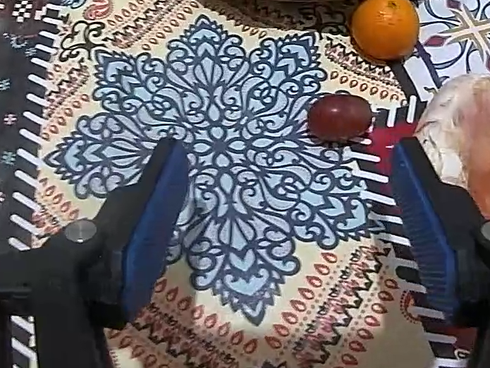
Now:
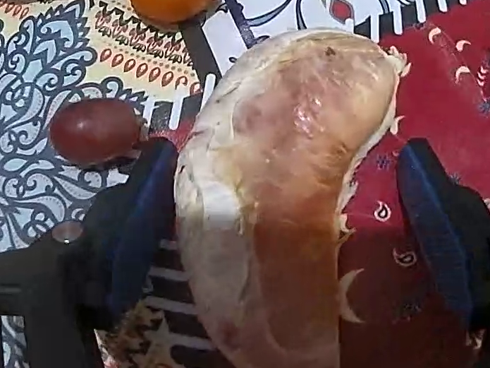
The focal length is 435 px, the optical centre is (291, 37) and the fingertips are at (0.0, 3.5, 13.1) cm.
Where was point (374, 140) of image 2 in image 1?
out of view
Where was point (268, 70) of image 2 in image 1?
[468, 92]
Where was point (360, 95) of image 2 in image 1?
out of view
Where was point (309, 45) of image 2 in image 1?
[487, 82]
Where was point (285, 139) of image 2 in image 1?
[477, 134]
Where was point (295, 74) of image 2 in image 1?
[480, 97]
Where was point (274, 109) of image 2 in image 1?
[471, 116]
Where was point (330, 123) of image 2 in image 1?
out of view
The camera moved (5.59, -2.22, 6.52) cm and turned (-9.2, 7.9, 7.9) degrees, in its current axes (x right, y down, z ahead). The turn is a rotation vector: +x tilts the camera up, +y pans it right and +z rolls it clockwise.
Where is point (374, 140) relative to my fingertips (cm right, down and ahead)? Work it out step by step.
In image 1: out of view, so can't triangulate
Depth ≈ 12.2 cm
Right of the camera = (x − centre x) × depth / focal length = (374 − 291) × 12.2 / 435 = 2.3 cm
Down from the camera = (y − centre y) × depth / focal length = (140 − 37) × 12.2 / 435 = 2.9 cm
Offset = (right, down, depth) − fingertips = (2.3, 2.9, 12.2) − (0.0, 3.5, 13.1) = (2.3, -0.6, -0.9) cm
Between the fingers? maybe
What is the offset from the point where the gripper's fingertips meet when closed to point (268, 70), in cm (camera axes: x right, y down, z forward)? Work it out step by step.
In image 1: (468, 92)
Lens distortion: too large to triangulate
Depth ≈ 11.6 cm
Right of the camera = (x − centre x) × depth / focal length = (268 − 291) × 11.6 / 435 = -0.6 cm
Down from the camera = (y − centre y) × depth / focal length = (70 − 37) × 11.6 / 435 = 0.9 cm
Offset = (right, down, depth) − fingertips = (-0.6, 0.9, 11.6) − (0.0, 3.5, 13.1) = (-0.6, -2.6, -1.5) cm
Between the fingers? no
